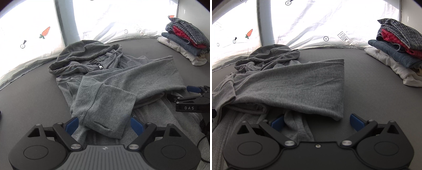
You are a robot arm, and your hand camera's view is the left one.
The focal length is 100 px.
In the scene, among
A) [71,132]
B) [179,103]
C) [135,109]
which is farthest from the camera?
[135,109]

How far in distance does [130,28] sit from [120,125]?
566mm

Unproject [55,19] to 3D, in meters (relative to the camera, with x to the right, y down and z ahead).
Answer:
(-0.213, -0.333, 0.289)

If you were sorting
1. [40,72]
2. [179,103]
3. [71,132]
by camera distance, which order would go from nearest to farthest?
[71,132] < [179,103] < [40,72]

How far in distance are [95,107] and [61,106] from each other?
0.377 ft

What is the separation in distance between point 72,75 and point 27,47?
1.098ft

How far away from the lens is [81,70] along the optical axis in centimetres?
28.1

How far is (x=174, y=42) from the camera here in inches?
15.32

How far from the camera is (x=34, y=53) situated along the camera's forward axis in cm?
37.1

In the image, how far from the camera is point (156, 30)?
1.718 feet

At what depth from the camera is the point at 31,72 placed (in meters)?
0.368

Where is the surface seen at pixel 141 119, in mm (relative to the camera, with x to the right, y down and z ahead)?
(75, 50, 189)

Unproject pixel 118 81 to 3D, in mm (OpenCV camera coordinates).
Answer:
(32, -31, 221)

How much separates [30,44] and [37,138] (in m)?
0.493

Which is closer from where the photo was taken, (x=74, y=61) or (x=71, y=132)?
(x=71, y=132)

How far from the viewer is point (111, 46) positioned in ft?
1.219

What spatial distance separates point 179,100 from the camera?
16.6 cm

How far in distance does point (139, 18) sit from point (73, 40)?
419 mm

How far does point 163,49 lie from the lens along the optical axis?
1.381 feet

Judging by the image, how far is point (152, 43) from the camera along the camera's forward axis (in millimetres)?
465

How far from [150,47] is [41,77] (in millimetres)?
526

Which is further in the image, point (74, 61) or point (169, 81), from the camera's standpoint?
point (74, 61)
